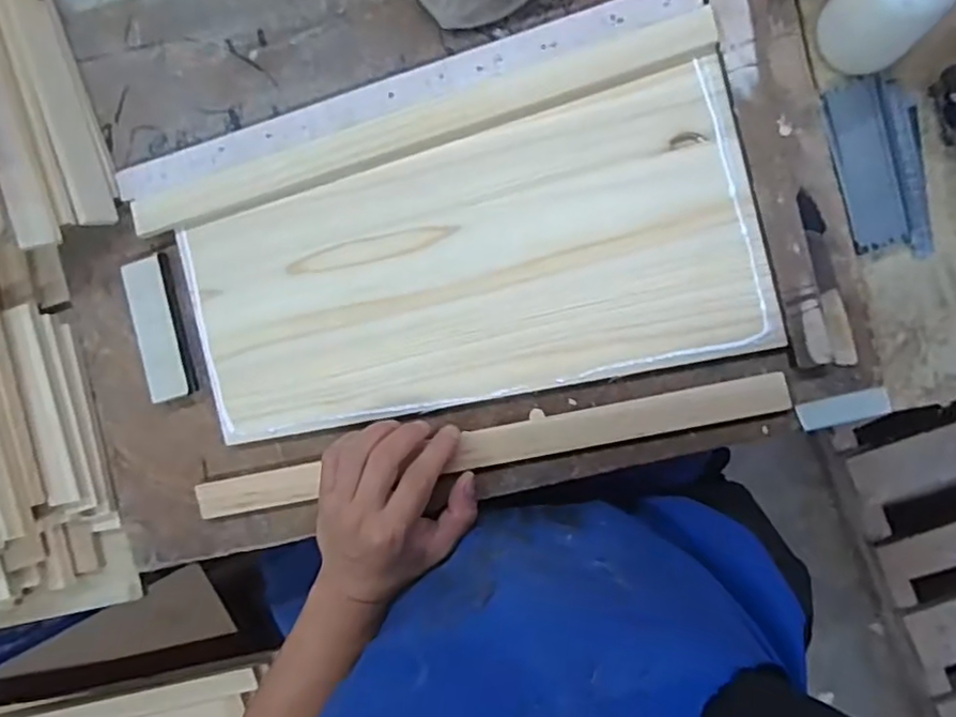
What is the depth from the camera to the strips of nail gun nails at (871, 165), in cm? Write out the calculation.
Opposite edges: (864, 76), (892, 245)
Actual size across the view ≈ 12.3 cm
Size in pixels = √((892 − 864)² + (245 − 76)²) = 171 px
Focal length ≈ 650 px
Depth = focal length × actual size / size in pixels = 650 × 12.3 / 171 = 46.8 cm
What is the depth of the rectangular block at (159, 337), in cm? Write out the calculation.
Opposite edges: (138, 260), (172, 400)
Actual size across the view ≈ 11.3 cm
Size in pixels = √((172 − 138)² + (400 − 260)²) = 144 px
Depth = focal length × actual size / size in pixels = 650 × 11.3 / 144 = 51.0 cm
